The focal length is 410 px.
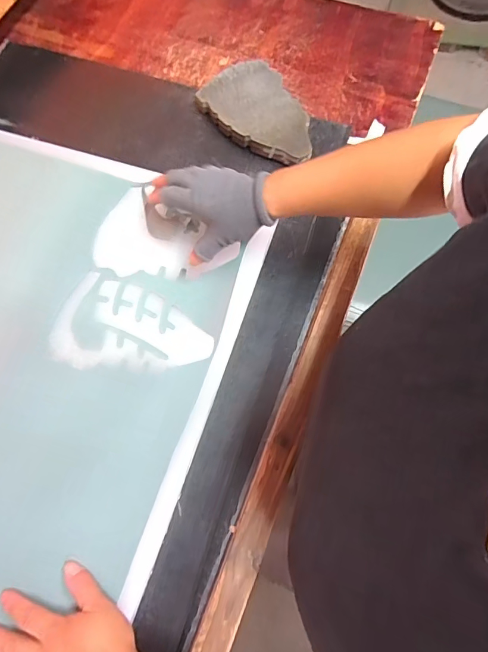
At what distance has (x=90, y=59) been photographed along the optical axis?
647mm

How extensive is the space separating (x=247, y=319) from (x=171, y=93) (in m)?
0.393

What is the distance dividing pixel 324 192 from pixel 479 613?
13.40 inches

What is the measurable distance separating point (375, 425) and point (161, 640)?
13.58 inches

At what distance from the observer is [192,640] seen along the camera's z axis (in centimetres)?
39.1

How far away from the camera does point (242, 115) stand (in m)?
0.566

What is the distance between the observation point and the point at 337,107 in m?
0.605

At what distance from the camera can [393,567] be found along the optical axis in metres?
0.185

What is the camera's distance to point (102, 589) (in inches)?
15.59

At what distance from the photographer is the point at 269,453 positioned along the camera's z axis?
1.428 ft

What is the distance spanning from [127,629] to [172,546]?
0.080 m

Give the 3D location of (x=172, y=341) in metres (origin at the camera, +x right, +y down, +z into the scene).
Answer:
(-0.083, 0.017, 0.469)

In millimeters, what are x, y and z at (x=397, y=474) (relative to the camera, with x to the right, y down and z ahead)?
(76, 73, 200)

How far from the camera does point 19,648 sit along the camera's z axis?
36.0cm

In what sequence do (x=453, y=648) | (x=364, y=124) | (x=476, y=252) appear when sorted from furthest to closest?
(x=364, y=124) > (x=476, y=252) > (x=453, y=648)

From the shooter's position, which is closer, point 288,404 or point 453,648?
point 453,648

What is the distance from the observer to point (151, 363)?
18.11 inches

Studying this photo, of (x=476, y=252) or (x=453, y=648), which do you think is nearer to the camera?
(x=453, y=648)

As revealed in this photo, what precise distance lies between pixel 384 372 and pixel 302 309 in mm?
279

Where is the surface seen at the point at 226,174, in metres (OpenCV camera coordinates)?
(-0.020, -0.168, 0.452)

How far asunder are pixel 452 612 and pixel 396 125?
0.604 meters

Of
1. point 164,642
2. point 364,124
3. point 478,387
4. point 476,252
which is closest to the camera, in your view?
point 478,387

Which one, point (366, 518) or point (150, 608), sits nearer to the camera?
point (366, 518)
